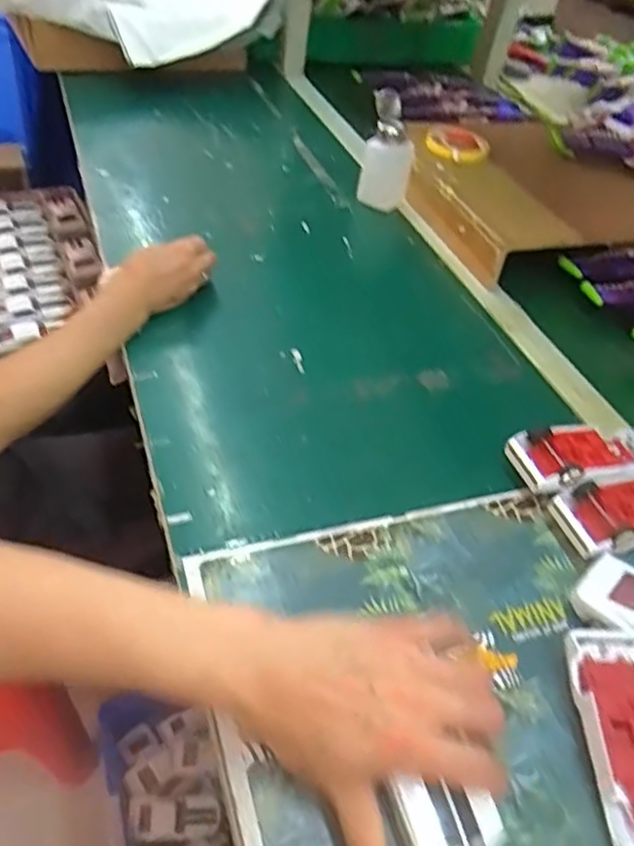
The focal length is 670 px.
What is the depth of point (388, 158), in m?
0.837
